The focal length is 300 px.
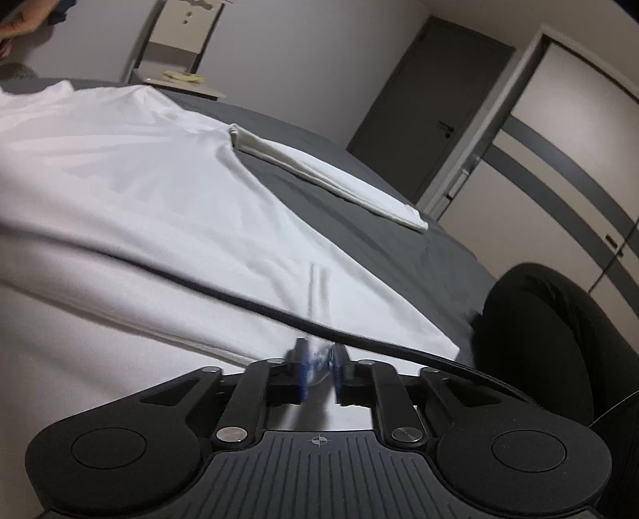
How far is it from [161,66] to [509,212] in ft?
7.337

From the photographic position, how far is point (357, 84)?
6.805ft

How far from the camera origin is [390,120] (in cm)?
219.5

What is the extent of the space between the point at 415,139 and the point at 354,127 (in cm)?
61.7

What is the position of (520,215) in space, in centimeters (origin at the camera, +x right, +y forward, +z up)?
(131.9, 160.1, 41.7)

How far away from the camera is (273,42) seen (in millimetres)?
1409

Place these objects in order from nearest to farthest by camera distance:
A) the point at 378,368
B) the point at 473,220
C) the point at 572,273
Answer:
the point at 378,368
the point at 572,273
the point at 473,220

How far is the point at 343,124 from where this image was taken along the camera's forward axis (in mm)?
2339

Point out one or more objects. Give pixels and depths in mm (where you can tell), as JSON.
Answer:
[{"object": "black cable", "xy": [280, 311]}, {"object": "grey bed", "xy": [360, 224]}, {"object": "white garment", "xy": [168, 208]}, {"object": "dark door", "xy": [431, 104], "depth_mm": 1948}]

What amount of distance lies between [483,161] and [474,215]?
393mm

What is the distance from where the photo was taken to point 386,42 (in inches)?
73.18

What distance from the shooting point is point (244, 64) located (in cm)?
142.1

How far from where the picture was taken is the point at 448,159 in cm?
186.3

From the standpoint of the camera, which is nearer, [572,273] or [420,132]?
[572,273]

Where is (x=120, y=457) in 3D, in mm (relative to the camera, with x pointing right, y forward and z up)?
(-41, 44, -37)

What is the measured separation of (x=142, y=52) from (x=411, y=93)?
2.002 metres

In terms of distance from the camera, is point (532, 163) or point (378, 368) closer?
point (378, 368)

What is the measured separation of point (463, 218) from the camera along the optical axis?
6.196 ft
